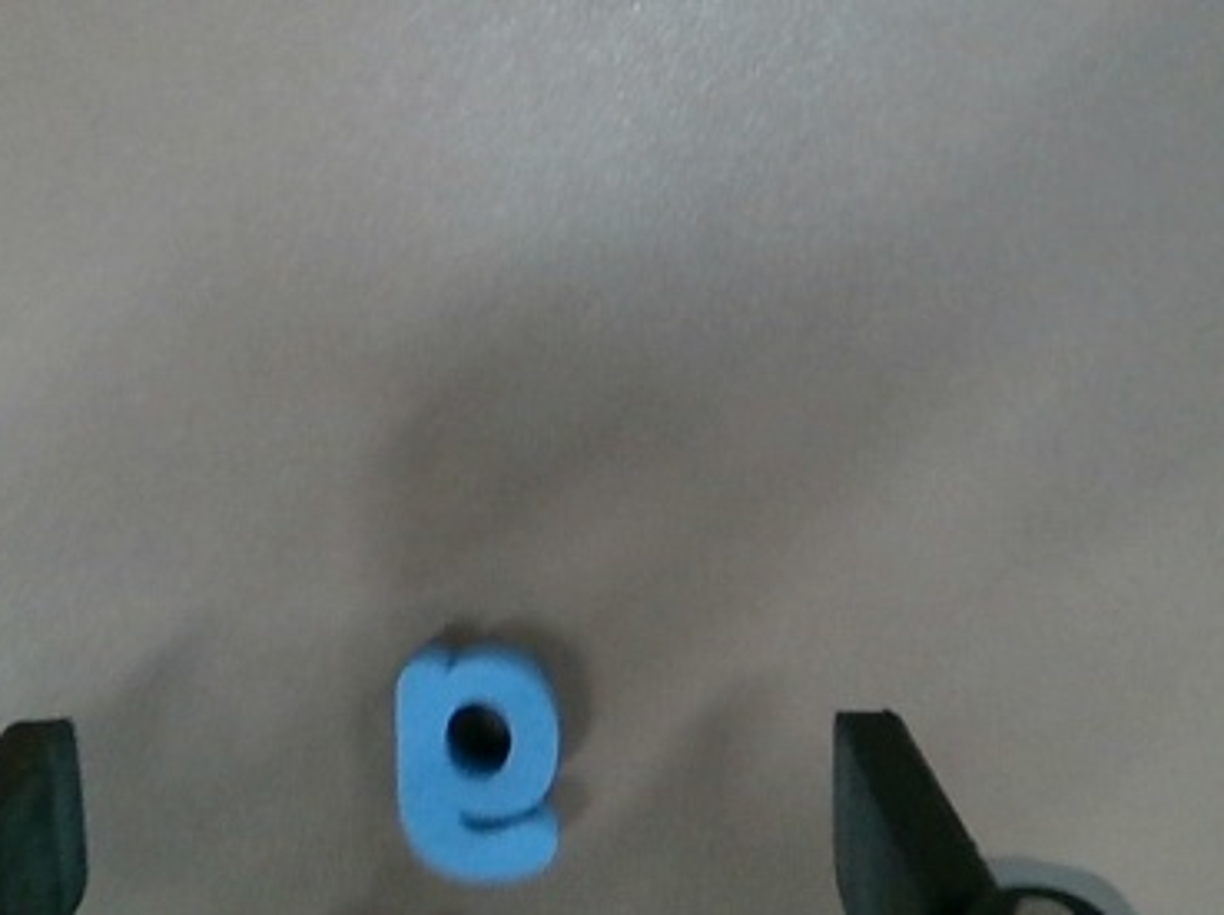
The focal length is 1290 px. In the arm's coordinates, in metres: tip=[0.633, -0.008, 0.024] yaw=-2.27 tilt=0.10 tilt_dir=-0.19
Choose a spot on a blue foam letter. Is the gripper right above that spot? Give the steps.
Blue foam letter: at (482, 827)
Where the gripper would land: (477, 673)
Error right in the picture: about 0.000 m
Error up in the picture: about -0.023 m
Picture right, in the arm's axes = (cos(yaw), sin(yaw)) = (cos(-2.27), sin(-2.27)) = (-0.644, -0.765)
Picture up, in the arm's axes = (-sin(yaw), cos(yaw)) = (0.765, -0.644)
Move = error right * picture right + error up * picture up = 0.000 * (-0.644, -0.765) + (-0.023) * (0.765, -0.644) = (-0.018, 0.015) m
Target = tip + move = (0.633, -0.008) + (-0.018, 0.015) = (0.615, 0.007) m
Distance to move = sqrt((-0.018)^2 + 0.015^2) = 0.023 m
Lined up (within 0.02 m)? 0.023 >= 0.02, so no
